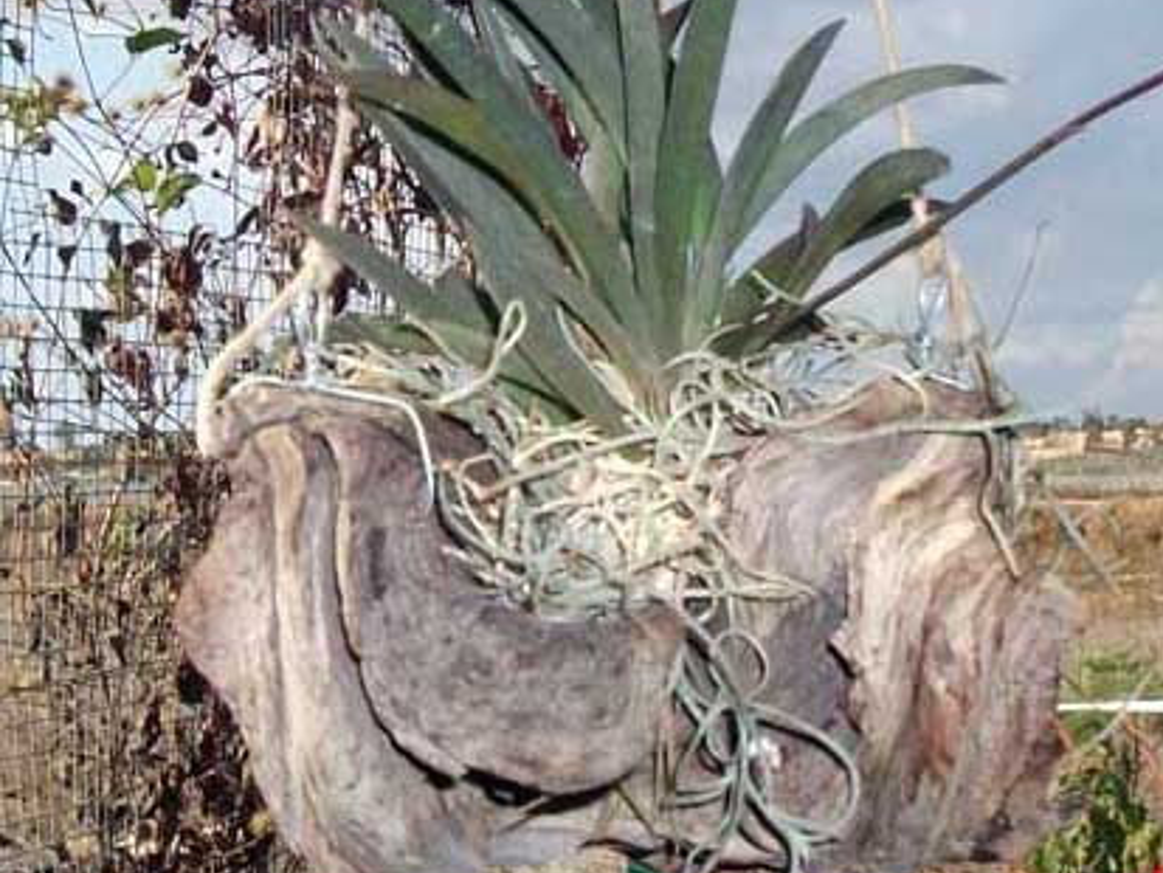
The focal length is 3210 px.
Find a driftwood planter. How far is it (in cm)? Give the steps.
Location: (584, 708)
Edges: (187, 649), (1057, 674)
Span in pixels = √((1057 − 187)² + (674 − 649)²) = 870 px
True span ≈ 42.0 cm
Distance = focal length × true span ÷ span in pixels = 3210 × 42.0 ÷ 870 = 155.0 cm
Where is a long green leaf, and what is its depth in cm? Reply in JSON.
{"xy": [637, 60], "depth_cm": 168.4}
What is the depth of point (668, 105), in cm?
170.2
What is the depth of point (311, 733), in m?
1.52
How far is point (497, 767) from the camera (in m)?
1.52
